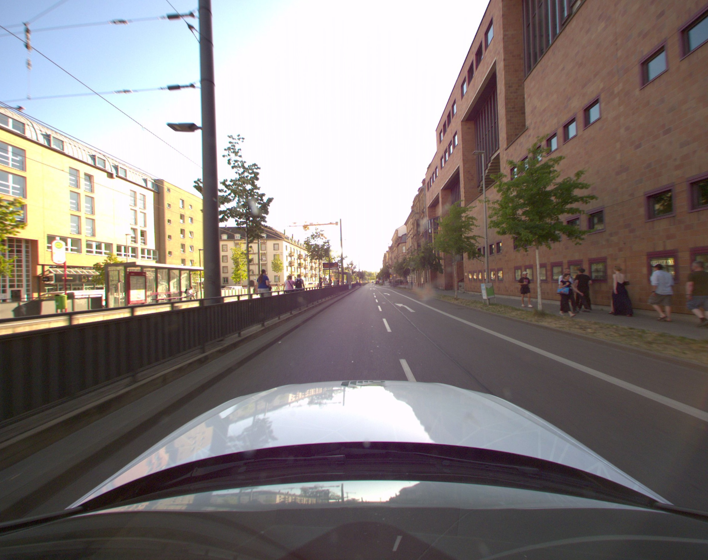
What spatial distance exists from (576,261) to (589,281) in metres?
1.77

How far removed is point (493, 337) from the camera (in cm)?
723

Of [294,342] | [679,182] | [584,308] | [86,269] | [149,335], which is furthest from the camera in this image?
[86,269]

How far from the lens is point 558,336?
282 inches

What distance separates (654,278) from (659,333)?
260cm

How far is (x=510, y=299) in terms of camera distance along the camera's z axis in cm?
1705

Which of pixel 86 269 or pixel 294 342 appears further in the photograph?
pixel 86 269

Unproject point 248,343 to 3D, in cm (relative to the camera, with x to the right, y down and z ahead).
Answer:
(-245, 145, 633)

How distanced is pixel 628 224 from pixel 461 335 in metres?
7.86

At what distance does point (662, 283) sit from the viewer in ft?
25.8

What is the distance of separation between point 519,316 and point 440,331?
4631 mm

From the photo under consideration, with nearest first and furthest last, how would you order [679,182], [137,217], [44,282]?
[679,182]
[44,282]
[137,217]

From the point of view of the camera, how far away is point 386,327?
8995 mm

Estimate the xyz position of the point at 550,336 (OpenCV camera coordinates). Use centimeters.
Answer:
(537, 152, 726)

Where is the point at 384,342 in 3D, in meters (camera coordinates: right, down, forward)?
(0.79, 1.56, 6.81)

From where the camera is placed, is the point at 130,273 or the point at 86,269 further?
the point at 86,269

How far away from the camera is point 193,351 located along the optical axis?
477 centimetres

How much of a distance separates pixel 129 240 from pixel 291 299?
42557 mm

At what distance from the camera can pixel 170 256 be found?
154ft

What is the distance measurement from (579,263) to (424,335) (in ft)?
30.5

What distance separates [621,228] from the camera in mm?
9663

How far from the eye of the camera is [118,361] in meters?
3.25

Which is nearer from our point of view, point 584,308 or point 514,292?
point 584,308
